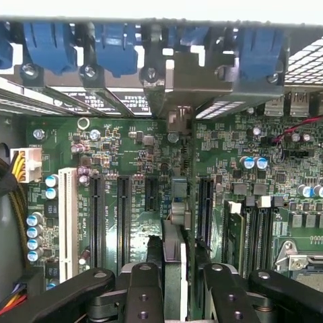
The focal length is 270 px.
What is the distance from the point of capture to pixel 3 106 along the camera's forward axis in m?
0.142

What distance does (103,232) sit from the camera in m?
0.203

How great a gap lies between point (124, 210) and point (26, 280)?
8.5 centimetres

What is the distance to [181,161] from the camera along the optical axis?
201mm

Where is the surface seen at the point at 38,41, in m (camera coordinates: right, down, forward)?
(-0.035, -0.034, 0.074)

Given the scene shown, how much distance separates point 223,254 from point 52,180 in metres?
0.141

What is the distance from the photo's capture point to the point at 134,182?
201mm

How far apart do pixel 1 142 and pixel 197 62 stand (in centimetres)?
15.5

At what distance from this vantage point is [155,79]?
90mm

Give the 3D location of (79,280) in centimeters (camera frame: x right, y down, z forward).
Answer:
(-2.9, 4.3, 9.4)

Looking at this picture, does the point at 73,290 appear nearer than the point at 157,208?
Yes

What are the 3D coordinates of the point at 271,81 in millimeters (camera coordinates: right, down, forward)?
(37, -26, 87)

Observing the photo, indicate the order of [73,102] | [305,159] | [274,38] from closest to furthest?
[274,38]
[73,102]
[305,159]

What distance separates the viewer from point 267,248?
0.666ft

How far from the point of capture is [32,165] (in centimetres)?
18.3

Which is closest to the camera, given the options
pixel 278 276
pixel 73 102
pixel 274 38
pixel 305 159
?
pixel 274 38

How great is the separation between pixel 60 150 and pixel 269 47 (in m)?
0.166

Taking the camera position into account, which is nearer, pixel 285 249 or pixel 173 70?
pixel 173 70

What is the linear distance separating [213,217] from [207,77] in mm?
136

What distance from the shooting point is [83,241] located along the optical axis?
20.3cm

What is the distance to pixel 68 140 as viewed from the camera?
0.652 ft

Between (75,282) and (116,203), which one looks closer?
(75,282)

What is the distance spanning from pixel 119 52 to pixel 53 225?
6.50 inches
